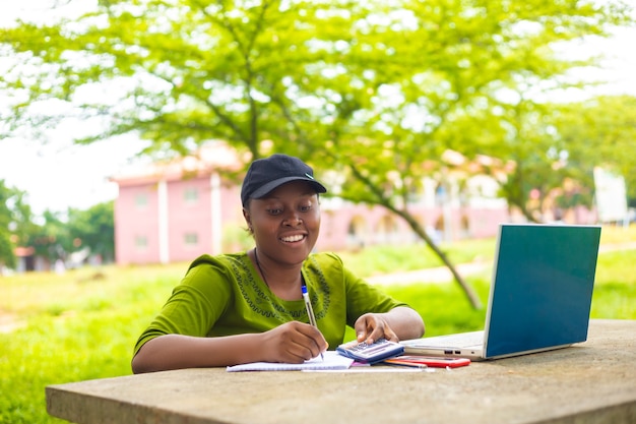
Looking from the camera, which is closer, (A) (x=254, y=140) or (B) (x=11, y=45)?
(B) (x=11, y=45)

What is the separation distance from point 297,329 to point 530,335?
0.56 meters

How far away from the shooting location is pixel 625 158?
8.49 meters

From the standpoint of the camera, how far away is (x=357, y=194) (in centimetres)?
707

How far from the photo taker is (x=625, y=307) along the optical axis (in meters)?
7.00

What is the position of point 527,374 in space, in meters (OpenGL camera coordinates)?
(0.42, -0.33, -1.49)

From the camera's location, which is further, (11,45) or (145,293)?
(145,293)

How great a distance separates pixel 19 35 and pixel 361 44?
241 centimetres

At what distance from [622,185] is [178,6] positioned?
31.3 feet

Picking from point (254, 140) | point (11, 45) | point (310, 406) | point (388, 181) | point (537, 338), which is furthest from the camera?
point (388, 181)

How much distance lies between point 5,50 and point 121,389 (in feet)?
13.0

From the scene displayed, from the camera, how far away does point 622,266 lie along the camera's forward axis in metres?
10.7

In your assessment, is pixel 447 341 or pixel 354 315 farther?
pixel 354 315

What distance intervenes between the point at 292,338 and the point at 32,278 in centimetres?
1550

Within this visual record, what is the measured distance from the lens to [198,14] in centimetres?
510

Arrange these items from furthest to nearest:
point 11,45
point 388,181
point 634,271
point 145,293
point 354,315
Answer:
point 145,293
point 634,271
point 388,181
point 11,45
point 354,315

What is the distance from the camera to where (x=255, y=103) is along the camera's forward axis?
5824 millimetres

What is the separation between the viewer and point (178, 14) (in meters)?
5.12

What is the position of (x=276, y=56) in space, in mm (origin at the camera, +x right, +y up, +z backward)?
(-289, 1092, -5203)

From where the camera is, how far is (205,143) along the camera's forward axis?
6.68 meters

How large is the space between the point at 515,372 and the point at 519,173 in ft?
25.4

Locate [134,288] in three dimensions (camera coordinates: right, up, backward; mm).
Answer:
(-3297, -1370, -13320)

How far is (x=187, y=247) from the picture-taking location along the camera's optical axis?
87.0 ft
